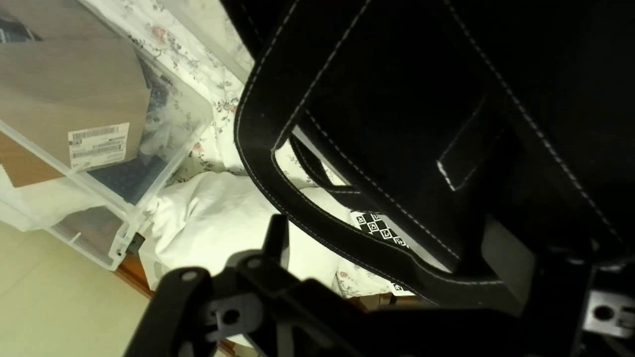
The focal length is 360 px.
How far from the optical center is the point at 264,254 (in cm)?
12.1

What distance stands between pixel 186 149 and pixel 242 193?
13.8 centimetres

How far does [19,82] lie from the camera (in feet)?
1.748

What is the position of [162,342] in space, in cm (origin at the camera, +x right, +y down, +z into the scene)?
(-3.6, 3.7, 8.3)

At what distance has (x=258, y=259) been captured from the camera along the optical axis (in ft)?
0.382

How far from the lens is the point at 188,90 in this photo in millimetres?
671

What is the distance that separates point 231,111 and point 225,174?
15.2 cm

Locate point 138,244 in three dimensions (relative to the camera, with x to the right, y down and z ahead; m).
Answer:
(-0.325, 0.113, 0.653)

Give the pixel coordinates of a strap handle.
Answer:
[323, 218]

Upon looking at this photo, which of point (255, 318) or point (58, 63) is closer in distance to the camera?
point (255, 318)

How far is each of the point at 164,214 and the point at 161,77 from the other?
9.90 inches

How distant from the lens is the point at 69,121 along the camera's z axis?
56.9 centimetres

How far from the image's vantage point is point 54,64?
1.863 ft

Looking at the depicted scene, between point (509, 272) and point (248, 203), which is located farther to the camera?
point (248, 203)

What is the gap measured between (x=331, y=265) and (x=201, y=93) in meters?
0.427

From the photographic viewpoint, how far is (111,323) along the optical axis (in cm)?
118.4

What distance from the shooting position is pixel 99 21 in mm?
624

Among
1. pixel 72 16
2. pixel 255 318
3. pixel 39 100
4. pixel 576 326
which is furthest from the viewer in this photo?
pixel 72 16
